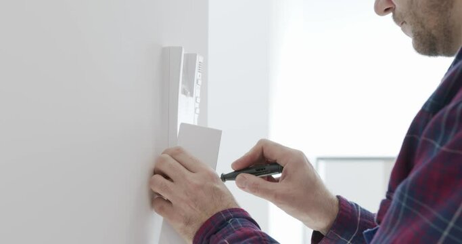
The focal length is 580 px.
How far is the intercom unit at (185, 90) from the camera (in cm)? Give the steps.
Endpoints: (171, 46), (175, 145)
Real size: about 13.7 cm
Apparent size = sqrt((175 - 171)^2 + (145 - 46)^2) = 99 px
Distance = focal length * real size / apparent size = 580 * 13.7 / 99 = 80.3 cm
